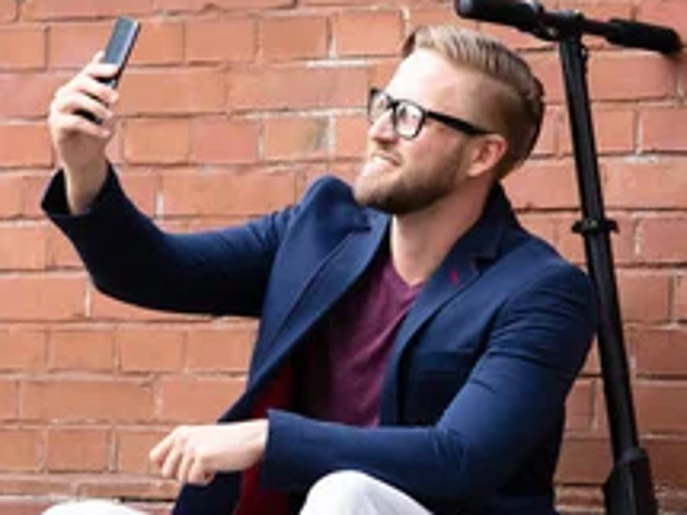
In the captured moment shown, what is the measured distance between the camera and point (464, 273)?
568 cm

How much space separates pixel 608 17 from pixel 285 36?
0.72m

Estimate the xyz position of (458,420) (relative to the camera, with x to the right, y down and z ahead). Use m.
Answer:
(0.20, 0.28, 5.37)

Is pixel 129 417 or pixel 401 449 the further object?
pixel 129 417

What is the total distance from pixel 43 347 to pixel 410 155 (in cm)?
139

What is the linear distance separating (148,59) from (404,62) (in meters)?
1.01

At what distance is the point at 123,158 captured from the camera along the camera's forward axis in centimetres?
671

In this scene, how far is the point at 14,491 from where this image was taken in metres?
6.79

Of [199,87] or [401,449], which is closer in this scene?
[401,449]

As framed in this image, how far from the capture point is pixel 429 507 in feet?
17.9

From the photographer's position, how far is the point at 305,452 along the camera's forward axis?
17.3ft

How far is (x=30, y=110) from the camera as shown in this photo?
6809mm

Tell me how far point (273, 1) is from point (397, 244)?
930mm

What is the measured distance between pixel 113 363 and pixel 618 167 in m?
1.22

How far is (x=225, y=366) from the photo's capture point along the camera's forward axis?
21.6ft

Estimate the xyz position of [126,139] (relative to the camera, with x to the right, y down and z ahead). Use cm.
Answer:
(-47, -25, 672)

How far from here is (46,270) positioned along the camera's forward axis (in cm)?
678

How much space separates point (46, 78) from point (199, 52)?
38 cm

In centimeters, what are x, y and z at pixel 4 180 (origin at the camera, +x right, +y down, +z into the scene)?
(-74, -17, 683)

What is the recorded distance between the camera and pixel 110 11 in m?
6.73
